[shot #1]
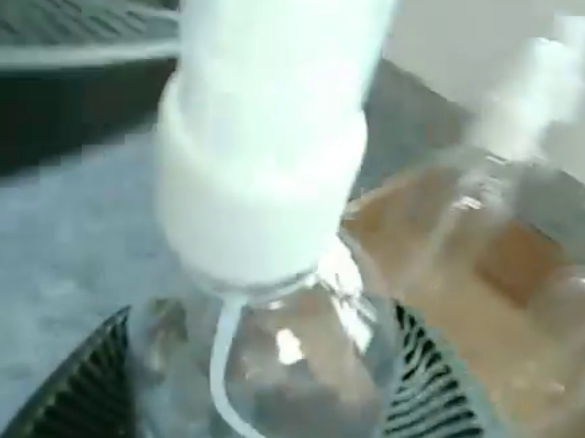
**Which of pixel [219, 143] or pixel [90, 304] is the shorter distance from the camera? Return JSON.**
{"result": "pixel [219, 143]"}

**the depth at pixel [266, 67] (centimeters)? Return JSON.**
{"result_cm": 6.1}

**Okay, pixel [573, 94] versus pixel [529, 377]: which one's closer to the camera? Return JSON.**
{"result": "pixel [573, 94]"}

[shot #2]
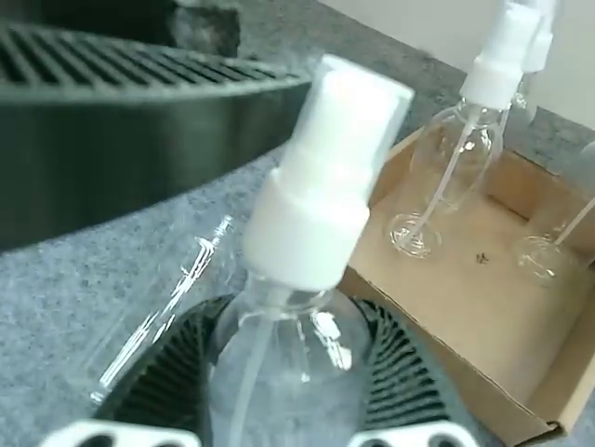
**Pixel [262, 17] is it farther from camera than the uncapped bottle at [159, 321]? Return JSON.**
{"result": true}

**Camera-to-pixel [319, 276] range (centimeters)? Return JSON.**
{"result_cm": 8.7}

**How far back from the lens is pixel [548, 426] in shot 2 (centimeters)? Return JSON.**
{"result_cm": 17.3}

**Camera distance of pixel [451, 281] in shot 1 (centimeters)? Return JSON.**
{"result_cm": 32.1}

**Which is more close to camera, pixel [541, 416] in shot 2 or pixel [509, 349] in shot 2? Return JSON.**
{"result": "pixel [541, 416] in shot 2"}

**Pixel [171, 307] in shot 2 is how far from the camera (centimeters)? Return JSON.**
{"result_cm": 23.0}

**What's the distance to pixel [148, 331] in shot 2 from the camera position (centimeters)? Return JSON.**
{"result_cm": 22.0}

